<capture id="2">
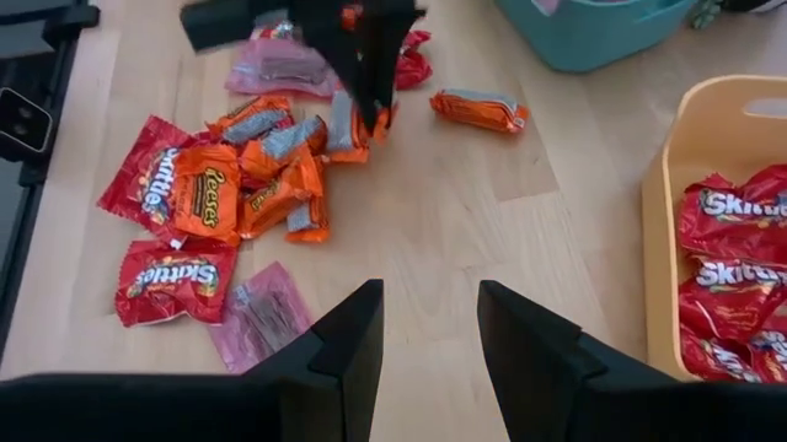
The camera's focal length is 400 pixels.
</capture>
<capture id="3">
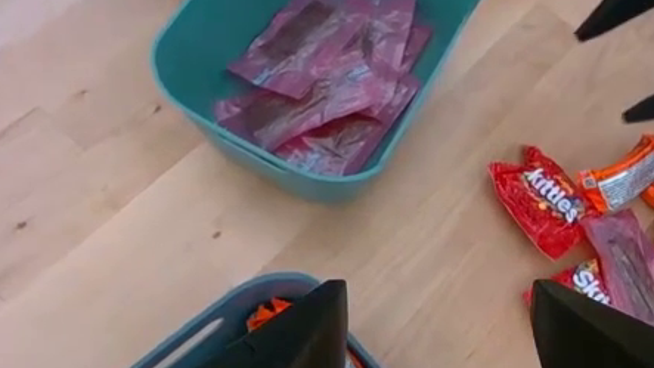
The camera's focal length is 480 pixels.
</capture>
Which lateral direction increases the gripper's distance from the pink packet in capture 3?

Left.

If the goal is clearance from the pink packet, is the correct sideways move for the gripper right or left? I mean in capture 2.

Right.

